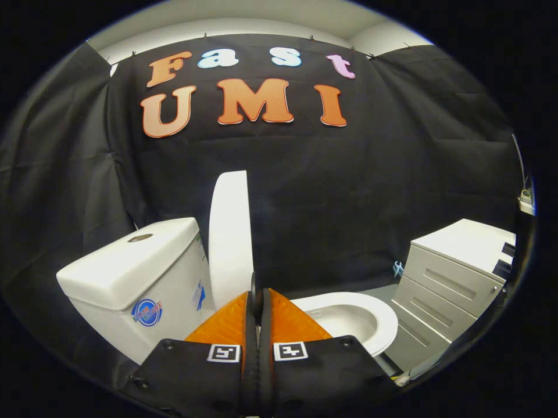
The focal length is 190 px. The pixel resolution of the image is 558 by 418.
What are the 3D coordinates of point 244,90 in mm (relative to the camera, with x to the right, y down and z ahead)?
(-153, -702, 789)

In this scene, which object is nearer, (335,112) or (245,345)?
(245,345)

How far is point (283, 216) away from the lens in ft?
3.221

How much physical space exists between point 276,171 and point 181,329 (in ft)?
2.749

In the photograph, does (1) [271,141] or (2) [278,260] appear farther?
(2) [278,260]

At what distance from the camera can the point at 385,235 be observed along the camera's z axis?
1107 millimetres

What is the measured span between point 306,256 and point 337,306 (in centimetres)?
53.6

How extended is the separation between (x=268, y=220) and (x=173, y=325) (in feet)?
2.569

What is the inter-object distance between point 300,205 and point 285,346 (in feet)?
3.045

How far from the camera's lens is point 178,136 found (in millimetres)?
791

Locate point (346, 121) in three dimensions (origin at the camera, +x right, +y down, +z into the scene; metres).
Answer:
(0.394, -0.569, 0.924)

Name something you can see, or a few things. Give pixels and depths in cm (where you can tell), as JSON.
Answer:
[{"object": "raised white plastic toilet lid", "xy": [229, 232]}, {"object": "white oval toilet seat", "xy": [381, 322], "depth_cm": 40.9}, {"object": "grey drawer cabinet", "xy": [453, 287]}, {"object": "white ceramic cistern", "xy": [137, 273], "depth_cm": 17.4}]

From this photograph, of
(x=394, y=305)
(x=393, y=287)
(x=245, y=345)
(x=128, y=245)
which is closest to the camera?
(x=245, y=345)

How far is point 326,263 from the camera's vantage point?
1086mm

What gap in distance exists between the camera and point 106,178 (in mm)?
688

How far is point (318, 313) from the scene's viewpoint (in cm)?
52.0

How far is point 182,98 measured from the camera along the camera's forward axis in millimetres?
734

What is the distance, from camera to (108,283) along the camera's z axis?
12.2 centimetres
